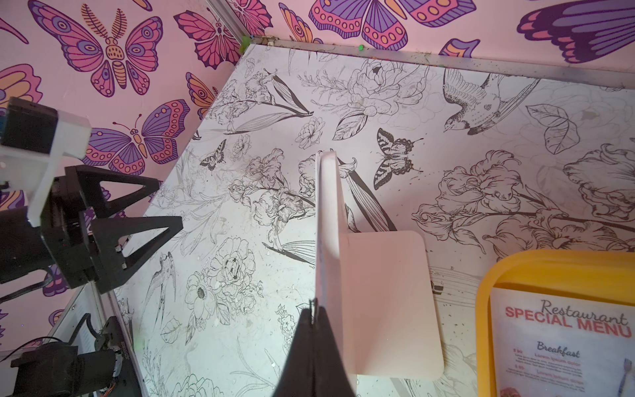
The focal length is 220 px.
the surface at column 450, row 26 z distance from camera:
328 mm
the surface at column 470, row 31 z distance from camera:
319 mm
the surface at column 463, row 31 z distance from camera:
322 mm
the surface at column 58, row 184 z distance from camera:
229 mm
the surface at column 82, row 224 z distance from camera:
217 mm
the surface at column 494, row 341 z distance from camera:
218 mm
